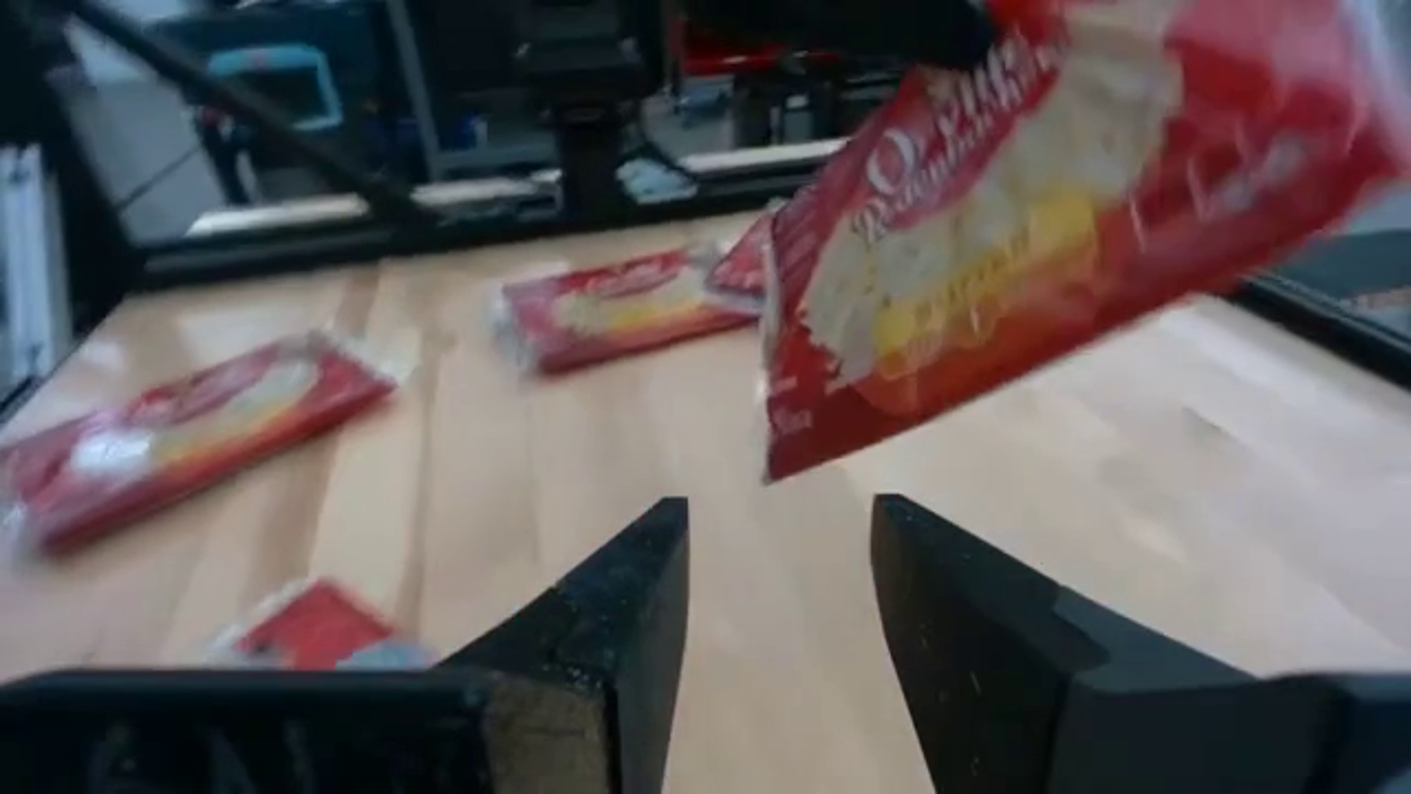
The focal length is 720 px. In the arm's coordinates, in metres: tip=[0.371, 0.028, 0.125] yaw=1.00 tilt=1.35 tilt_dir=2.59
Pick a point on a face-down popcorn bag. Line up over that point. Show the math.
Face-down popcorn bag: at (1070, 184)
Spot straight below the gripper: below the picture
Gap right in the picture ≈ 0.067 m
Gap up in the picture ≈ 0.067 m
Picture right, in the arm's axes = (cos(yaw), sin(yaw)) = (cos(1.00), sin(1.00)) = (0.540, 0.841)
Picture up, in the arm's axes = (-sin(yaw), cos(yaw)) = (-0.841, 0.540)
Move = gap right × picture right + gap up × picture up = 0.067 × (0.540, 0.841) + 0.067 × (-0.841, 0.540) = (-0.020, 0.093) m
Goal = tip + move = (0.371, 0.028) + (-0.020, 0.093) = (0.351, 0.121) m
Length of the move = √((-0.020)² + 0.093²) = 0.095 m
Lined up before moving (within 0.02 m)? 0.095 ≥ 0.02, so no
